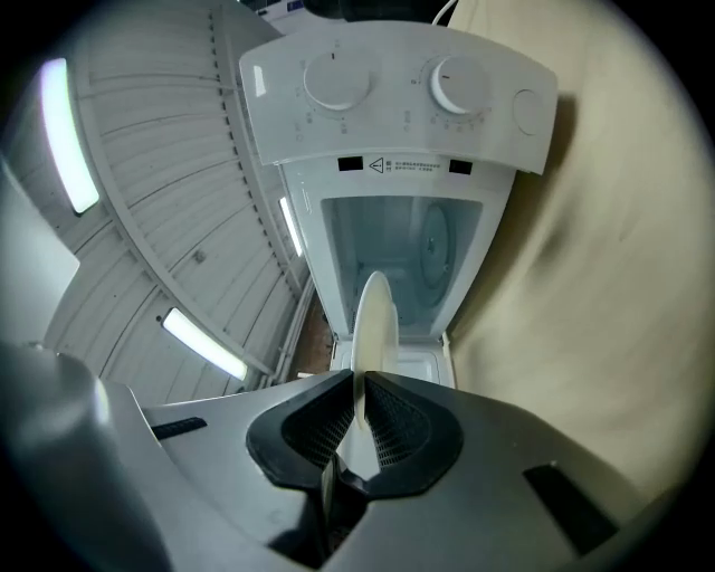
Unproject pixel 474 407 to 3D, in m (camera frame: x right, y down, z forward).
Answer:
(0.047, 0.050, 0.053)

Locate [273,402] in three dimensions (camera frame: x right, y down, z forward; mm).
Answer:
(-37, 50, 58)

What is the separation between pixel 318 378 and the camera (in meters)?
0.09

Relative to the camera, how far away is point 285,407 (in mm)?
57

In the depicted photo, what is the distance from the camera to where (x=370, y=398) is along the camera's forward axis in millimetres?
95

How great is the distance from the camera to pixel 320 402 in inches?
2.73

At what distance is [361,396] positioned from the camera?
4.06 inches

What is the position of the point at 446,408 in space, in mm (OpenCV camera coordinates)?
(35, 50, 55)

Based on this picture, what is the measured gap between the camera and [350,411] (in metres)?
0.10

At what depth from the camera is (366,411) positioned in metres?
0.10

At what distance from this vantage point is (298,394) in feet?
0.22

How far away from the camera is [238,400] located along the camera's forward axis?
55 millimetres
